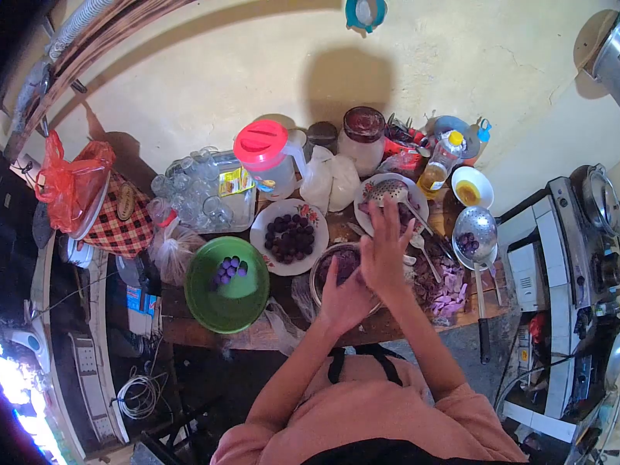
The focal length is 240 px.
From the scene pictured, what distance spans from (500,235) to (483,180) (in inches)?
42.28

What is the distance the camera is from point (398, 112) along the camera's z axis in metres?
0.579

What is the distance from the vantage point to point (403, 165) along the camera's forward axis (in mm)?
656

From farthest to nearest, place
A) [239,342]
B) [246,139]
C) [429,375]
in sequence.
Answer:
[239,342] → [246,139] → [429,375]

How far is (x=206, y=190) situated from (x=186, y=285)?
0.321 meters

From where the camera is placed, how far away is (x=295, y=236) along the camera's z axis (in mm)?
636

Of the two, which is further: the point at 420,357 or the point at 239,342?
the point at 239,342

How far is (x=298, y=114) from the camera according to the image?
605 mm

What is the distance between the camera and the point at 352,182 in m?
0.601

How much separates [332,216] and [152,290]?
0.650 metres

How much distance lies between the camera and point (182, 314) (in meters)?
0.614

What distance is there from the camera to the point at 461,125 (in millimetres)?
552

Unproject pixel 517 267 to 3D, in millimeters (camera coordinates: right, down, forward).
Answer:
(1422, 246, 1176)

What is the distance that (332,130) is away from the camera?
2.043 feet

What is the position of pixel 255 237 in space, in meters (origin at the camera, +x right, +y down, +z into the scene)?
(-0.149, 0.012, 0.646)

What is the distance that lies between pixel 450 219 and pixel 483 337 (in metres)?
0.366

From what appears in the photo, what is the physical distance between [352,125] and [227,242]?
0.449m

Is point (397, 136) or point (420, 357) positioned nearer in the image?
point (420, 357)

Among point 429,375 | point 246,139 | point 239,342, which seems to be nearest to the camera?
point 429,375

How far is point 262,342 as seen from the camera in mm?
571

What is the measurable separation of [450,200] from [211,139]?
77.8 centimetres

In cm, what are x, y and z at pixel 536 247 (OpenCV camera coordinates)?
(136.5, 9.4, 95.4)
